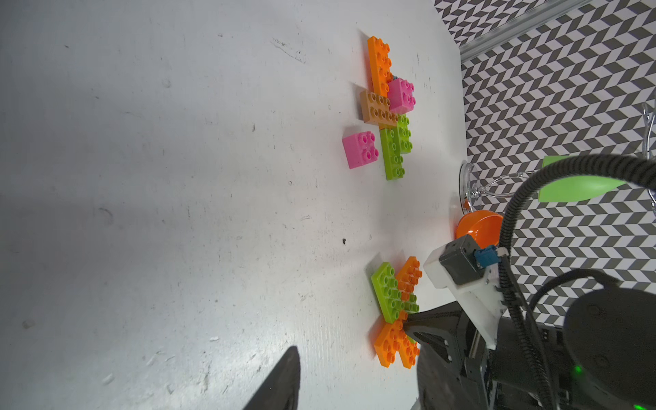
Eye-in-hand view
Question: Before I pick it up, is the loose pink square located at column 360, row 149 wider than 9 cm?
Answer: nope

Question: camera to the loose pink square located at column 360, row 149 distance pls
Tell me briefly.
Answer: 24.9 cm or so.

